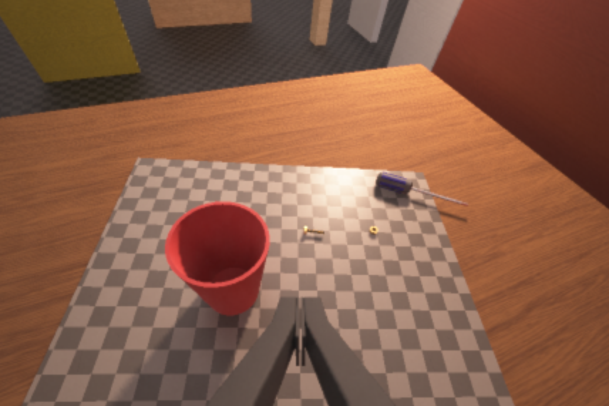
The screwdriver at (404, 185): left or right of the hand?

right

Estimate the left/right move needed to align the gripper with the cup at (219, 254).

83 millimeters left

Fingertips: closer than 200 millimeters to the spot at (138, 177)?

no

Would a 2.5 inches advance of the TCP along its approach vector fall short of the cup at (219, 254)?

yes

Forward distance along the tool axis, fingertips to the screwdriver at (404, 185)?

244 millimeters

